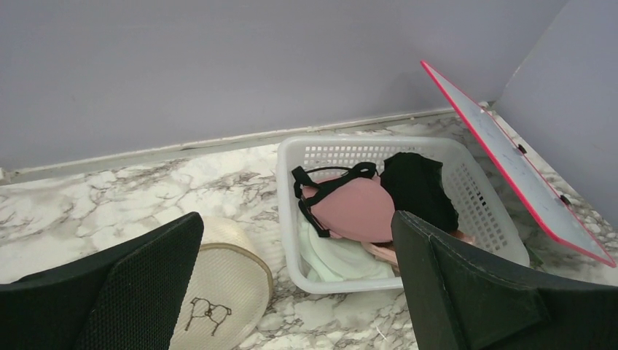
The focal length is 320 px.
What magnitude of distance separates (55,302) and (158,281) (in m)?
0.042

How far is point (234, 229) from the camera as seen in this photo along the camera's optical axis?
443 millimetres

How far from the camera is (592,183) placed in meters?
0.697

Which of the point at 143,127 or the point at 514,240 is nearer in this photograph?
the point at 514,240

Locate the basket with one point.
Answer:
[294, 217]

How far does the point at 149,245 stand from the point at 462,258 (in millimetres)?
94

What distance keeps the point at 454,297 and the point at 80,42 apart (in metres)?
0.546

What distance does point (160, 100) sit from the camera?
54.0 cm

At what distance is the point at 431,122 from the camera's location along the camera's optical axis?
0.781 m

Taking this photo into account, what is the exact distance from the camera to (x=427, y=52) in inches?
26.25

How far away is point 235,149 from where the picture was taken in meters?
0.637

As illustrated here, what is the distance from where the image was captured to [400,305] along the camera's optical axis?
1.588 feet

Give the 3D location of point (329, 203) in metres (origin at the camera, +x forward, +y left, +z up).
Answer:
(0.508, -0.029, -0.038)

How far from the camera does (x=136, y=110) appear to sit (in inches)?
21.24

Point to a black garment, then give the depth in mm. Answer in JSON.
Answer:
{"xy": [415, 182], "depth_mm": 507}

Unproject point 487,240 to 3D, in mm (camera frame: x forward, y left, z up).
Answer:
(499, -281, -99)

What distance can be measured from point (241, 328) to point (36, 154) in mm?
467

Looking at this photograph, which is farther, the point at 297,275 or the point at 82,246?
the point at 82,246
